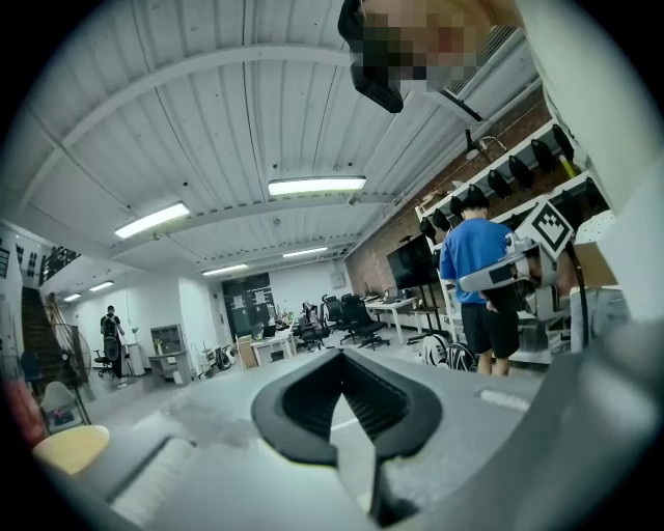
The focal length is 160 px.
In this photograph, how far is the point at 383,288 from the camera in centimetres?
384.5

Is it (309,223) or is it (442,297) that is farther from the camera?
(309,223)

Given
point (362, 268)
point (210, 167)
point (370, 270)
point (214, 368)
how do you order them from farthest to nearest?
point (362, 268) > point (370, 270) > point (214, 368) > point (210, 167)

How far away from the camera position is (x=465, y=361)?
1.052 m

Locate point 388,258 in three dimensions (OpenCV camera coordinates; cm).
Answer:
(103.3, -18.3, 294.0)

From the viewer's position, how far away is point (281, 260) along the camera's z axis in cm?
434.4

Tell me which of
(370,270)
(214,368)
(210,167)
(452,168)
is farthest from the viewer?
(370,270)

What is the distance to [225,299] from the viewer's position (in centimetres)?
425.2

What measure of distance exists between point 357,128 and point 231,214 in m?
2.064

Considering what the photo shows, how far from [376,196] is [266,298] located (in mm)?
4034

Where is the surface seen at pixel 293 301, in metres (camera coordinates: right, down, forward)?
(-1.251, 0.988, 4.528)

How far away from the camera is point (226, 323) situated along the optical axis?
13.773 feet

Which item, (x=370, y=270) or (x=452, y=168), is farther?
(x=370, y=270)

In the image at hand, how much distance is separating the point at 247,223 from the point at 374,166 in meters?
2.361

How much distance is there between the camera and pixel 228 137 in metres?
1.071

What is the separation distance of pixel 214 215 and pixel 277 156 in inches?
54.18

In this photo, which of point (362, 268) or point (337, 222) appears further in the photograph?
point (362, 268)

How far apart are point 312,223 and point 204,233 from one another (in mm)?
2187

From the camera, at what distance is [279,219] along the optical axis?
283.0 cm

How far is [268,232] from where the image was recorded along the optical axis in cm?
320.0

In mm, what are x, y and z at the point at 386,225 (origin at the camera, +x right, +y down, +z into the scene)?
(1138, -949, 3322)

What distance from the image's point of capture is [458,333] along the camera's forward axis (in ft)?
4.789

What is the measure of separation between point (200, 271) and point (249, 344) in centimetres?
318.2
